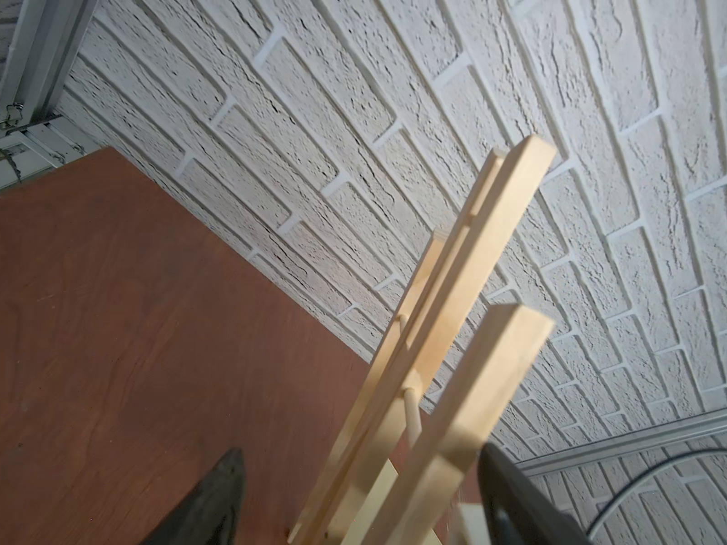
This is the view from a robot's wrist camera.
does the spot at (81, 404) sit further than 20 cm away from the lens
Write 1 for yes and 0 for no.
1
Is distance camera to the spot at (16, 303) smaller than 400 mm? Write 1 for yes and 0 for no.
1
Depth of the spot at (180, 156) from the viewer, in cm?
40.3 cm
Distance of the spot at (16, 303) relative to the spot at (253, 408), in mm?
231 mm
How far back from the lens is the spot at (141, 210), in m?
0.382 m
